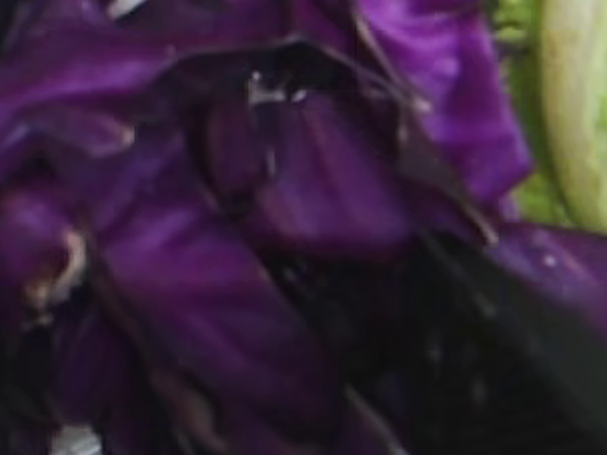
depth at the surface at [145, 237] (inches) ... 4.8
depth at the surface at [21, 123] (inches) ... 4.4
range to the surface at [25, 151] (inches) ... 4.5
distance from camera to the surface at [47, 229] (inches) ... 4.8
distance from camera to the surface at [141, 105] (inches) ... 4.5
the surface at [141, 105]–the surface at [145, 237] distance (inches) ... 0.7
